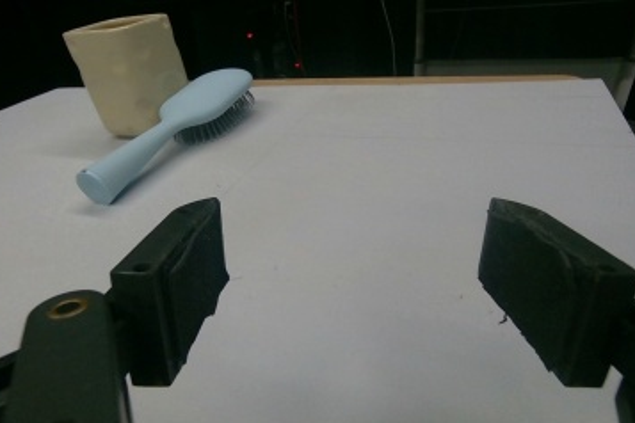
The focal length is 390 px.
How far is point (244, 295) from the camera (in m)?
0.198
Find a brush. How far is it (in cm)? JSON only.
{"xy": [203, 111], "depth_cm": 35.8}
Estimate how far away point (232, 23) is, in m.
1.600
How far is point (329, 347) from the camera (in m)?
0.166
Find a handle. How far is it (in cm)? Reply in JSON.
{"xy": [104, 180], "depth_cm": 28.4}
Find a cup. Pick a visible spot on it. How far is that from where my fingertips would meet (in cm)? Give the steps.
Where the fingertips would meet: pixel (351, 235), depth: about 11.2 cm
Cup: pixel (123, 50), depth: about 34.9 cm
Forward = object depth - fingertip depth = 34.9 - 11.2 = 23.7 cm
Right of the fingertips: about -18.9 cm
Down from the fingertips: about -15.4 cm
Total distance = sqrt(forward^2 + right^2 + down^2) = sqrt(23.7^2 + (-18.9)^2 + (-15.4)^2) = 34.0 cm
